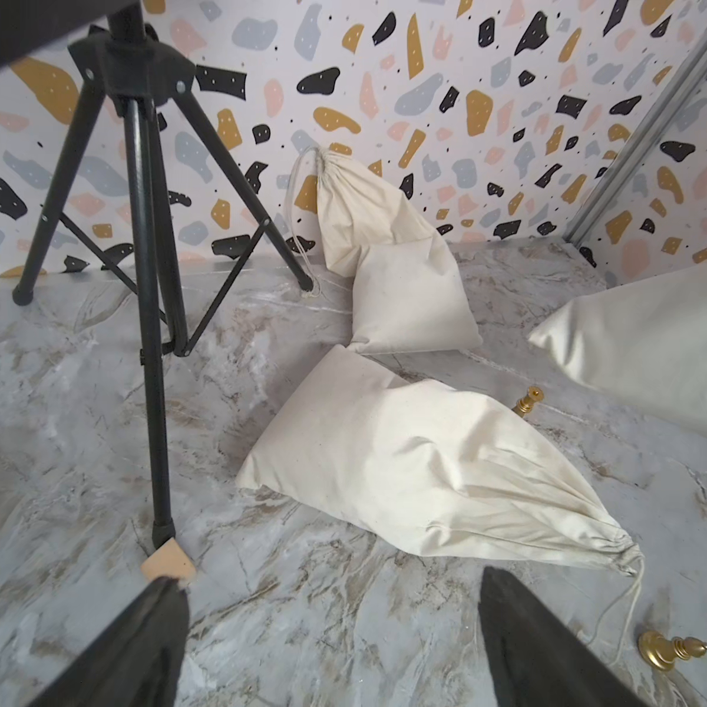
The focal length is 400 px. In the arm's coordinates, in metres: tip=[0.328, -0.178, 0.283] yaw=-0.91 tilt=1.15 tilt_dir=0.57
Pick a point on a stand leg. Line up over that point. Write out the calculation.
Stand leg: at (138, 124)
Going straight down, the gripper lands at: (265, 670)
Offset right in the image ≈ -0.110 m
Offset up in the image ≈ 0.217 m
Image right, in the arm's axes = (cos(yaw), sin(yaw)) = (cos(-0.91), sin(-0.91)) = (0.614, -0.790)
Image up, in the arm's axes = (-sin(yaw), cos(yaw)) = (0.790, 0.614)
Move = offset right * image right + offset up * image up = -0.110 * (0.614, -0.790) + 0.217 * (0.790, 0.614) = (0.104, 0.220) m
New position = tip + move = (0.328, -0.178) + (0.104, 0.220) = (0.432, 0.042) m
Distance to move = sqrt(0.104^2 + 0.220^2) = 0.243 m
Already lined up (within 0.02 m)? 0.243 >= 0.02, so no
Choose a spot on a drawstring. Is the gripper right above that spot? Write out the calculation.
Drawstring: at (633, 590)
Going straight down, the gripper lands at: (265, 670)
Offset right in the image ≈ 0.355 m
Offset up in the image ≈ 0.064 m
Image right, in the arm's axes = (cos(yaw), sin(yaw)) = (cos(-0.91), sin(-0.91)) = (0.614, -0.790)
Image up, in the arm's axes = (-sin(yaw), cos(yaw)) = (0.790, 0.614)
Move = offset right * image right + offset up * image up = 0.355 * (0.614, -0.790) + 0.064 * (0.790, 0.614) = (0.269, -0.241) m
New position = tip + move = (0.328, -0.178) + (0.269, -0.241) = (0.597, -0.419) m
Distance to move = sqrt(0.269^2 + (-0.241)^2) = 0.361 m
Lined up (within 0.02 m)? 0.361 >= 0.02, so no
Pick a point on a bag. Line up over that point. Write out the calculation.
Bag: at (409, 296)
Going straight down, the gripper lands at: (265, 670)
Offset right in the image ≈ 0.122 m
Offset up in the image ≈ 0.318 m
Image right, in the arm's axes = (cos(yaw), sin(yaw)) = (cos(-0.91), sin(-0.91)) = (0.614, -0.790)
Image up, in the arm's axes = (-sin(yaw), cos(yaw)) = (0.790, 0.614)
Move = offset right * image right + offset up * image up = 0.122 * (0.614, -0.790) + 0.318 * (0.790, 0.614) = (0.326, 0.099) m
New position = tip + move = (0.328, -0.178) + (0.326, 0.099) = (0.654, -0.079) m
Distance to move = sqrt(0.326^2 + 0.099^2) = 0.341 m
Already lined up (within 0.02 m)? 0.341 >= 0.02, so no
